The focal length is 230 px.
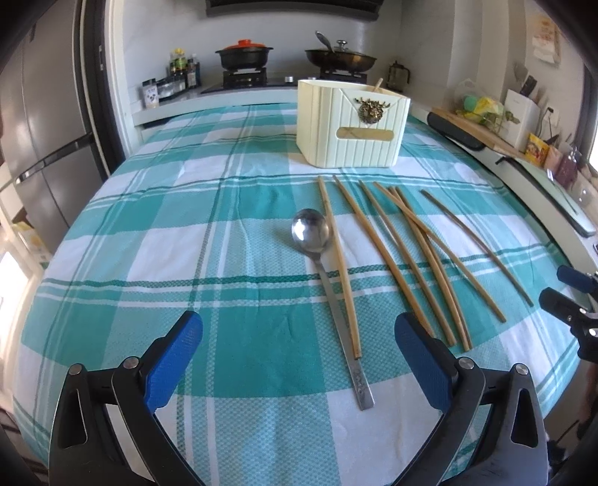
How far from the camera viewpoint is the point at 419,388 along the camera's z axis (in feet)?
0.401

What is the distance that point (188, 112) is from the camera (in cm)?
61.5

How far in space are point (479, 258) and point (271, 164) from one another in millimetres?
315

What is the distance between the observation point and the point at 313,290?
184 mm

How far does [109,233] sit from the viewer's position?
0.223 meters

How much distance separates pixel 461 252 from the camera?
219 mm

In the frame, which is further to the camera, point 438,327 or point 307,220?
point 307,220

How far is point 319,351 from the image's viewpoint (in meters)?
0.146

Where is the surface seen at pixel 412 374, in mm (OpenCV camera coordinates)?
(81, 89, 130)

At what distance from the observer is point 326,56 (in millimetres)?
684

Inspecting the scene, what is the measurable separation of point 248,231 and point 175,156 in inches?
11.02

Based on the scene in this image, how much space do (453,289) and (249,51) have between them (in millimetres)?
1006

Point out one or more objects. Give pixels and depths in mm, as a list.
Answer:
- metal spoon (321, 269): 198 mm
- black pot (244, 56): 673 mm
- pan (340, 58): 673 mm
- cream utensil holder (351, 126): 287 mm

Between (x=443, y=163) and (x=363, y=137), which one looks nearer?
(x=363, y=137)

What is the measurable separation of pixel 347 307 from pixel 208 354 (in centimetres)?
10.7

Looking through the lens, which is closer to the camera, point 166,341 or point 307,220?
point 166,341

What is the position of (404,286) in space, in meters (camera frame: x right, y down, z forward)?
(0.091, 0.034, 0.181)

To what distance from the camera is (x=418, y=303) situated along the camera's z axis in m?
0.170
